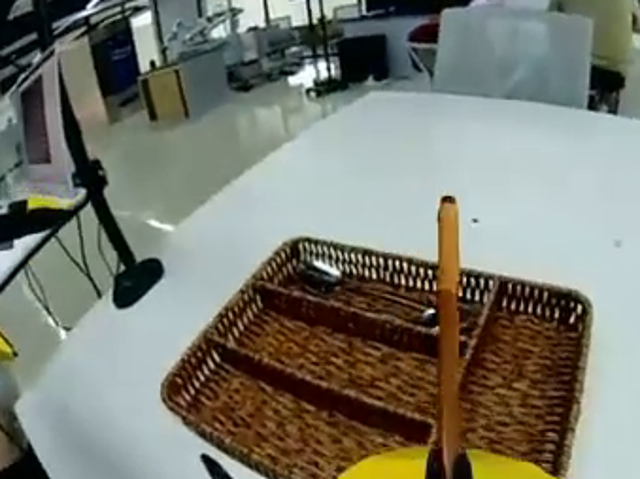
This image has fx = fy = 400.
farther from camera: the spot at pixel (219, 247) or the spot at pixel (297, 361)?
spot at pixel (219, 247)
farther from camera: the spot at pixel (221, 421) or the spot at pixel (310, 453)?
spot at pixel (221, 421)
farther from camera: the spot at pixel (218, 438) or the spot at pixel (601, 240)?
spot at pixel (601, 240)
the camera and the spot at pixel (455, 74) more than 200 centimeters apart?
no
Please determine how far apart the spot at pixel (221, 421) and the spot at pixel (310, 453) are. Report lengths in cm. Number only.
10.2
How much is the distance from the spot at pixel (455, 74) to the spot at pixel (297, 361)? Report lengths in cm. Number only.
96.6
